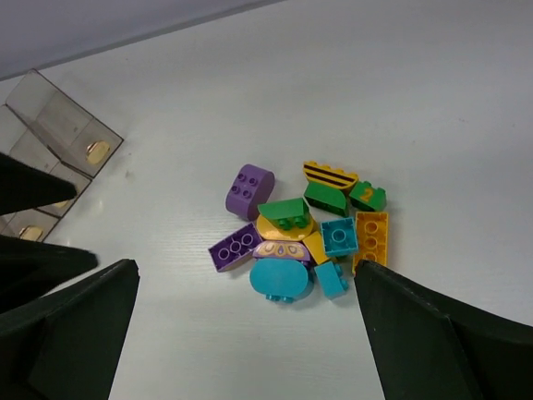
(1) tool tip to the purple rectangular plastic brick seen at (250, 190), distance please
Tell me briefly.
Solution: Roughly 27cm.
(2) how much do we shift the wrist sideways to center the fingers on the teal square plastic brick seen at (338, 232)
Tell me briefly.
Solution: Something like 9cm to the right.
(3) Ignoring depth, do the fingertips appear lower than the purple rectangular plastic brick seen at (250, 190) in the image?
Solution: Yes.
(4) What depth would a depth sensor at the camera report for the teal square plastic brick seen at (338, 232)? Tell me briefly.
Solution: The teal square plastic brick seen at (338, 232) sits about 35cm away.
